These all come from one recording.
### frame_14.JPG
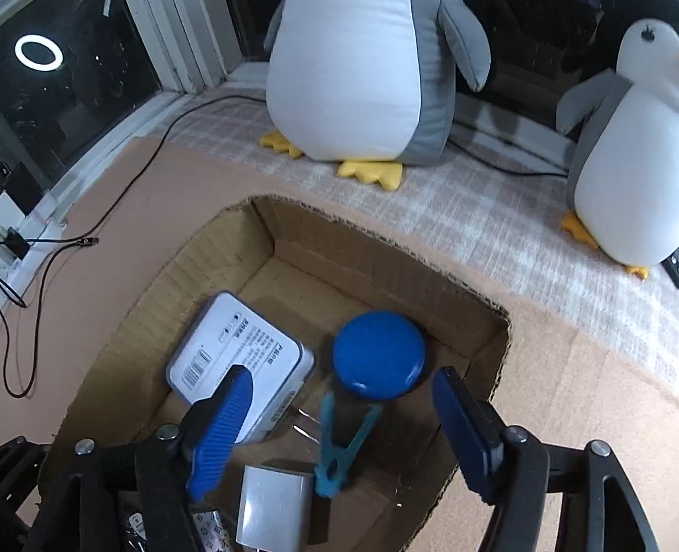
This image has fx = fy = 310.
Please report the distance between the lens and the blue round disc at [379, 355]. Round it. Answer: about 6 inches
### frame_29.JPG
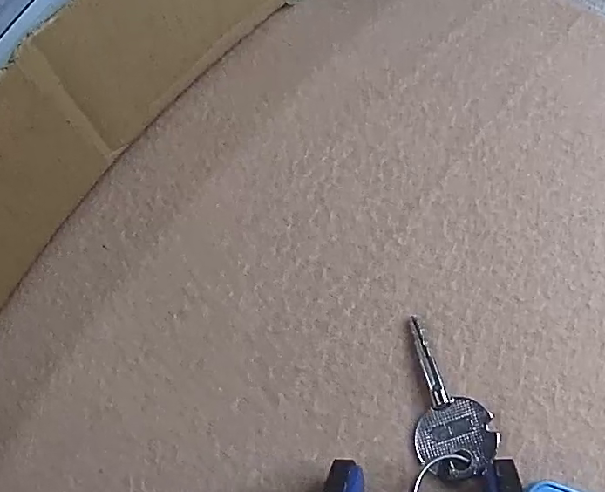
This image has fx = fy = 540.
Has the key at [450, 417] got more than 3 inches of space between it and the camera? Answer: yes
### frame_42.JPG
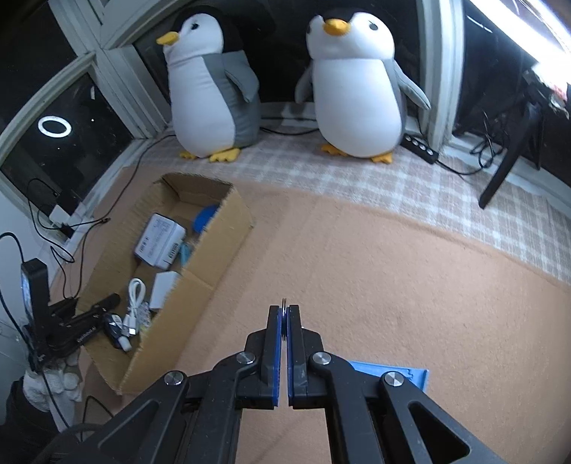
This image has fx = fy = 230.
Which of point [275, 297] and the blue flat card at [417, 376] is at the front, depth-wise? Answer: the blue flat card at [417, 376]
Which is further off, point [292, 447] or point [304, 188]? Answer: point [304, 188]
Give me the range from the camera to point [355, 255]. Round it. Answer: about 9 inches
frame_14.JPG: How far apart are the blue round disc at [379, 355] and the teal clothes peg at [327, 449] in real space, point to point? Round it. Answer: about 2 inches
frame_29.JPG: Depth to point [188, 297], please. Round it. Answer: about 6 inches
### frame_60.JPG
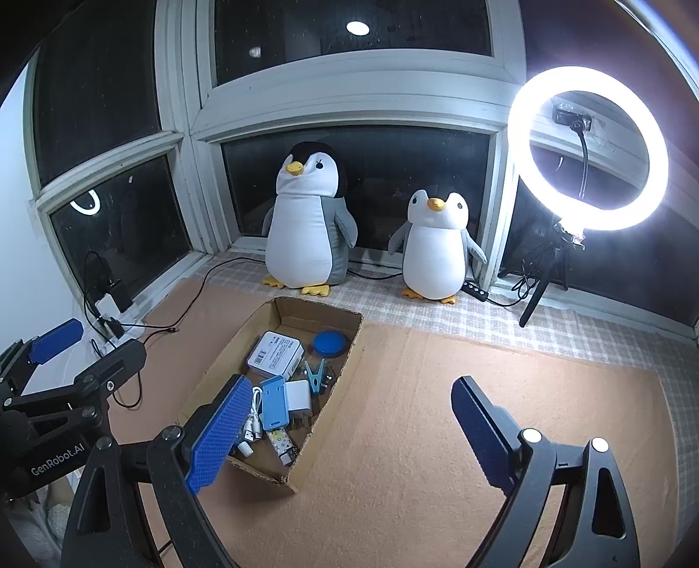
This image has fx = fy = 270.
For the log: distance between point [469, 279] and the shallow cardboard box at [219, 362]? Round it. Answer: about 20 inches
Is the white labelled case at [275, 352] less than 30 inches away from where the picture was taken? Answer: yes
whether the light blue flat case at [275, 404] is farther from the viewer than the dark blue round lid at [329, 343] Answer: no
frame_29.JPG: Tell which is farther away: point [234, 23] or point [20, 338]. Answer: point [234, 23]
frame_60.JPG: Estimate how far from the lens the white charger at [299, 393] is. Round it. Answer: about 13 inches
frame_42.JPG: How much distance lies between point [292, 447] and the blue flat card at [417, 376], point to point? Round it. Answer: about 5 inches
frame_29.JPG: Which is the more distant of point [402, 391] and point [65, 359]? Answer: point [65, 359]
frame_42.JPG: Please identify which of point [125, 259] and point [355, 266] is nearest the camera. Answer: point [355, 266]
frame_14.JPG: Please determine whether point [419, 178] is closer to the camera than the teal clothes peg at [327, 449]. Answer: no
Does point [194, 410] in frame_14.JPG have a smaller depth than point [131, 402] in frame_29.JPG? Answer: yes
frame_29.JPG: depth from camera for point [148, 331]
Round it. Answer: about 6 inches
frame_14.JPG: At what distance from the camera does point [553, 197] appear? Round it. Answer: about 9 inches
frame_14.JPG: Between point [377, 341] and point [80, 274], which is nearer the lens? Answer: point [377, 341]
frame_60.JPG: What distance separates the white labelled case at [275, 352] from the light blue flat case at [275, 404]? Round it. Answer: about 3 inches
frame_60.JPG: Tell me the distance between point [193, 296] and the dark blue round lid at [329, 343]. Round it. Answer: about 15 inches
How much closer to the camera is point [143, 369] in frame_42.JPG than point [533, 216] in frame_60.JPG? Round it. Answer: 10 inches
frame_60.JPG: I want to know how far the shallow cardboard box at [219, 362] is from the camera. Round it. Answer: about 13 inches
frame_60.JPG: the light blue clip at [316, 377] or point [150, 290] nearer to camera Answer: the light blue clip at [316, 377]
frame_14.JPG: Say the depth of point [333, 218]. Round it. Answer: about 6 inches
